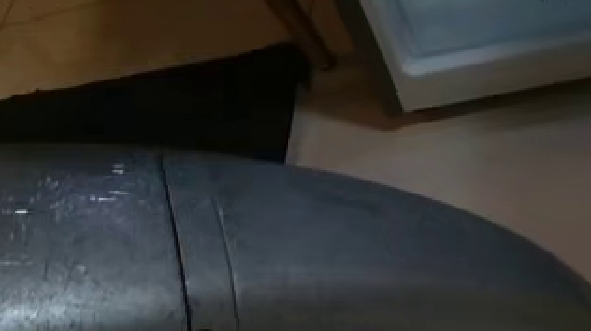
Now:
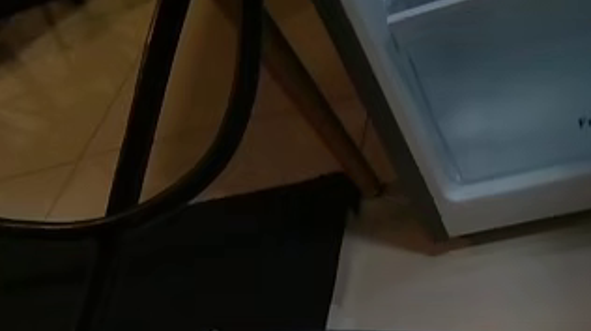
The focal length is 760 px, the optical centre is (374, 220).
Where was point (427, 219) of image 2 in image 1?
[382, 93]
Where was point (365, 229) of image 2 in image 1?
[318, 103]
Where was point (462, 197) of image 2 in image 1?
[419, 70]
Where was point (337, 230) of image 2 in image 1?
[287, 105]
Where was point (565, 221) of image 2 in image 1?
[520, 97]
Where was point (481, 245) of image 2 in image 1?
[435, 121]
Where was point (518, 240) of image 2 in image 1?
[473, 116]
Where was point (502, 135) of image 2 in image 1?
[461, 6]
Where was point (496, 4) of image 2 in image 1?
out of view
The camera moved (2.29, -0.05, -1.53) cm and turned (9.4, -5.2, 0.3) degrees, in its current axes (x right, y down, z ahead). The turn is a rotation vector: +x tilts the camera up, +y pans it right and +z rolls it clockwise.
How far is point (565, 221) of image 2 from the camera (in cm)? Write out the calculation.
Match in image 1: (520, 97)
Lens distortion: small
Without the rotation = (520, 97) rotated by (-9.4, 5.2, -0.3) degrees = (590, 221)
Shift in x = 590 - 565 = 25 px
Pixels from centre = 590 - 374 = 216 px
Depth = (focal length * move right - pixels from centre * move ahead) / shift = (760 * 2.29 - 216 * (-1.53)) / 25 = (1740.4 - (-330.48)) / 25 = 2070.88 / 25 = 82.8 cm
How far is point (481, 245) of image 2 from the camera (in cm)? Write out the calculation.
Match in image 1: (435, 121)
Lens distortion: small
Without the rotation = (435, 121) rotated by (-9.4, 5.2, -0.3) degrees = (504, 245)
Shift in x = 504 - 481 = 23 px
Pixels from centre = 504 - 374 = 130 px
Depth = (focal length * move right - pixels from centre * move ahead) / shift = (760 * 2.29 - 130 * (-1.53)) / 23 = (1740.4 - (-198.9)) / 23 = 1939.3 / 23 = 84.3 cm
